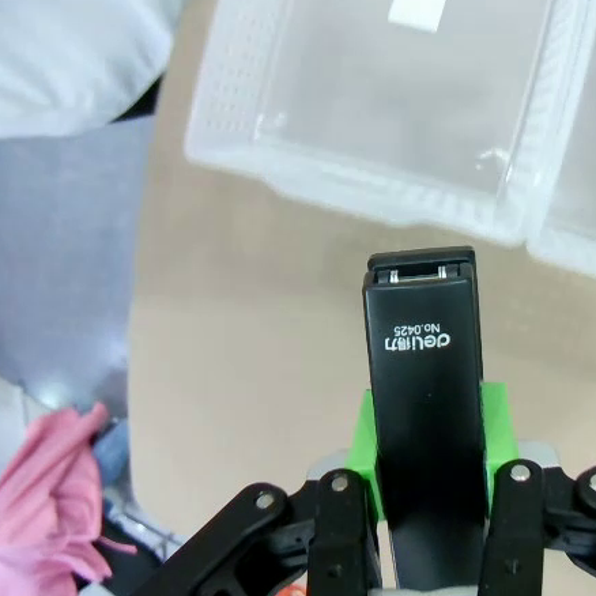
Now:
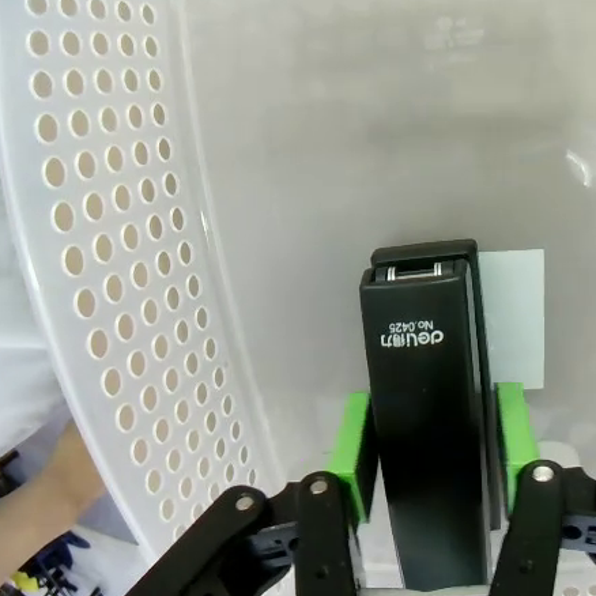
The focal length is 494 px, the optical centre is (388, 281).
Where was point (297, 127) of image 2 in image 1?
out of view
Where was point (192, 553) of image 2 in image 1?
on the gripper
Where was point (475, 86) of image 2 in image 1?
out of view
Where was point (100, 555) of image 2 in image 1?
out of view
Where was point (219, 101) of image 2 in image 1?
out of view
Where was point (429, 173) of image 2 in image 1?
out of view
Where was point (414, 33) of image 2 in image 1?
out of view
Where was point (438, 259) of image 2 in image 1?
on the gripper
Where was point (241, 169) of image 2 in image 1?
out of view
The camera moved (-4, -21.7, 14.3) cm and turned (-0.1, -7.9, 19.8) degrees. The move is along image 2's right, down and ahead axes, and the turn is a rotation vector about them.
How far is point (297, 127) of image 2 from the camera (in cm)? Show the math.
Same point in image 1: out of view, so can't triangulate
Depth: about 15.1 cm
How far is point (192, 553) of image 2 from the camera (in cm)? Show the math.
Same point in image 1: it moves with the camera, so can't triangulate
Depth: about 8.2 cm
